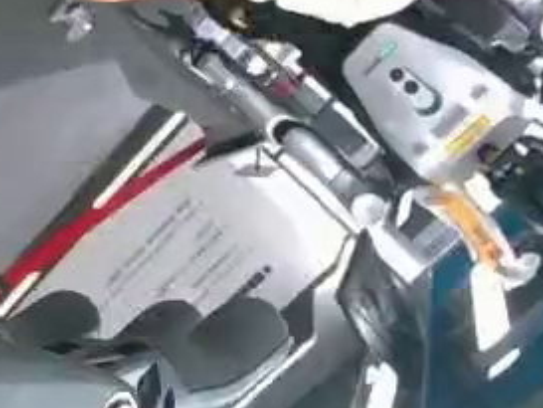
Query: please estimate depth for the spot at pixel 311,297
Tell me briefly.
Result: Looking through the camera, the spot at pixel 311,297 is about 7.53 metres away.
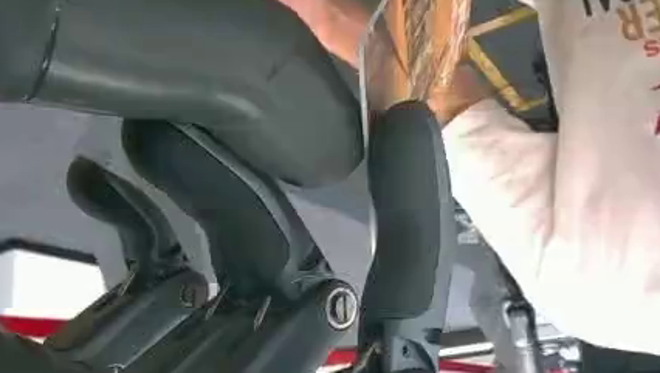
Query: please estimate depth for the spot at pixel 493,302
Tell me briefly.
Result: Looking through the camera, the spot at pixel 493,302 is about 3.22 metres away.
